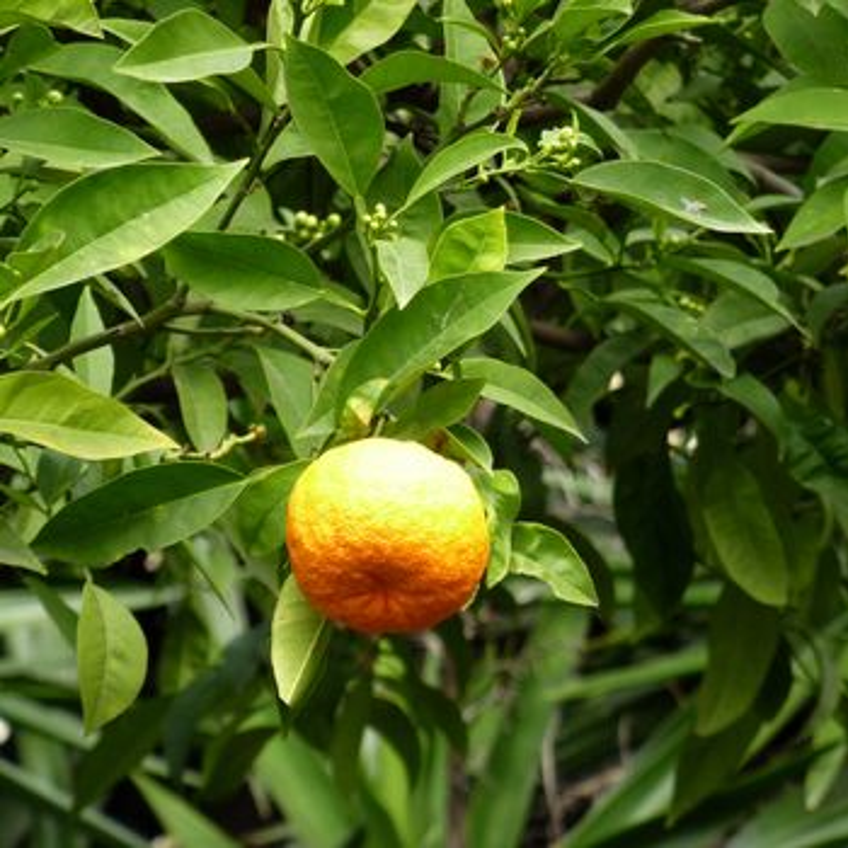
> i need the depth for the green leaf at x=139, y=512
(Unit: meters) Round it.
1.3
